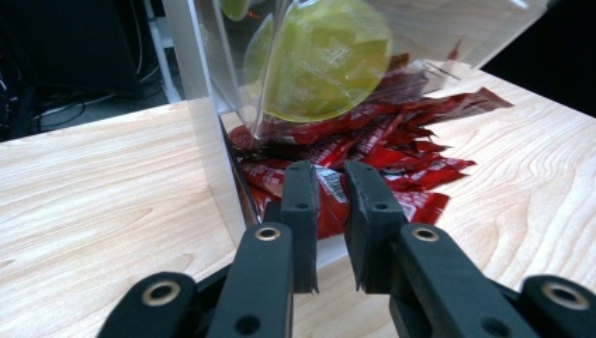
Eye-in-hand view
What's the depth to the red sachets at (392, 151)? (Unit: mm)
=> 159
closer to camera: the red sachet at (332, 204) or pixel (322, 309)?
=> red sachet at (332, 204)
Of pixel (37, 166) and pixel (142, 230), which is a longer way from the camera?
=> pixel (37, 166)
Tell me the distance between the camera and pixel (460, 262). (Unit: mm)
=> 61
Find the depth of pixel (44, 69). (Unit: mm)
=> 1398
Taking pixel (225, 137) as the closer one, how much farther is pixel (14, 173)? (Unit: mm)
=> 144
What distance is there between the red sachet at (332, 204) and the red sachets at (392, 151)? (Unit: mm)
=> 63
